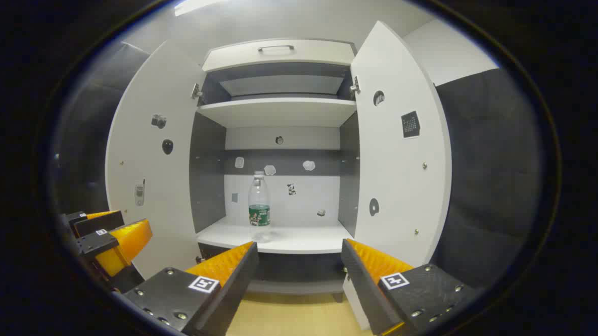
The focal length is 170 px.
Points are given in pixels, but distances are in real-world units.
Distance between the point at column 256, row 128 and the point at column 231, row 209 please
Roughly is fine. 404 mm
Which object has the greater depth, the point at column 405, row 236 or the point at column 231, row 209? the point at column 231, row 209
What's the distance from my viewpoint to the point at column 273, row 159? Roughly is fine. 649 mm
